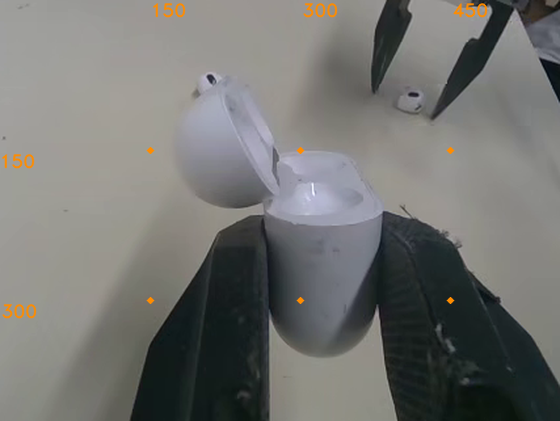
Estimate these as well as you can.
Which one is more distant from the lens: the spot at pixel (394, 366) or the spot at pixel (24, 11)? spot at pixel (24, 11)
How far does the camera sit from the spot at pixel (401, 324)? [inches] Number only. 2.9
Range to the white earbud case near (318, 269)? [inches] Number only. 3.2
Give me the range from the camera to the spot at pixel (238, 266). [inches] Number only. 3.0
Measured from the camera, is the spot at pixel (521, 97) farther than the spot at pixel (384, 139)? yep
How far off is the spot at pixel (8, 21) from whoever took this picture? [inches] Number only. 11.5
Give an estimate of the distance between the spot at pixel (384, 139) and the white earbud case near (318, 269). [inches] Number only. 9.0
